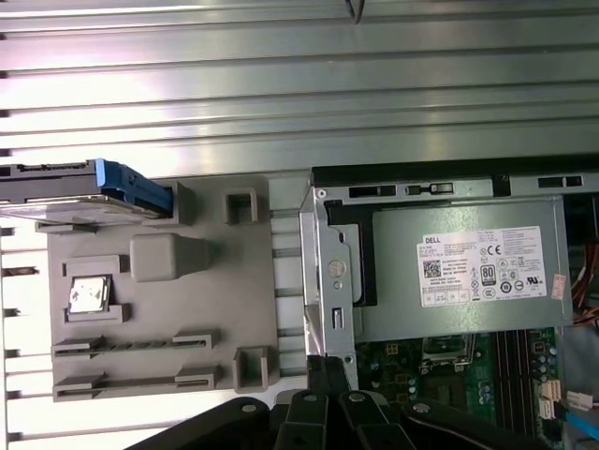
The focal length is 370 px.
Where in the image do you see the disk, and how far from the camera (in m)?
[66, 187], 0.215 m

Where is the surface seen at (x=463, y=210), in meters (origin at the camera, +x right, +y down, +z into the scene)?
(0.098, -0.012, 0.221)

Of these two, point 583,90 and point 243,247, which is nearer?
point 243,247

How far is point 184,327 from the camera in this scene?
1.185ft

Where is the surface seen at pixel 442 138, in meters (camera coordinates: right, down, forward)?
(0.150, -0.096, 0.388)

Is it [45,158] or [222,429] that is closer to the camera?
[222,429]

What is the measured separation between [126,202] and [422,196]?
7.42 inches

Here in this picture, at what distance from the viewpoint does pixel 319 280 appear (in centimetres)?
20.4

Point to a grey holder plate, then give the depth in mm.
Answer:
(253, 280), 367 mm

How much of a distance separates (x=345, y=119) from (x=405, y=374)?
260mm

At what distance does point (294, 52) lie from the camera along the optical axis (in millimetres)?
385

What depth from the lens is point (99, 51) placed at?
1.237 ft

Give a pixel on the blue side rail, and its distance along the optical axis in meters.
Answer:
[139,195], 0.259 meters

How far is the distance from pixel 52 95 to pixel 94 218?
165mm

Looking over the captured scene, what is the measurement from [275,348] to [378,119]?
0.840 ft

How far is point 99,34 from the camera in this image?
1.239 ft

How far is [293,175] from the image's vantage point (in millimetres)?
379

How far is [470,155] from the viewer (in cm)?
38.8

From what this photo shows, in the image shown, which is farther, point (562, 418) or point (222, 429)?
point (562, 418)

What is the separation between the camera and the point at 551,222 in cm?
22.3
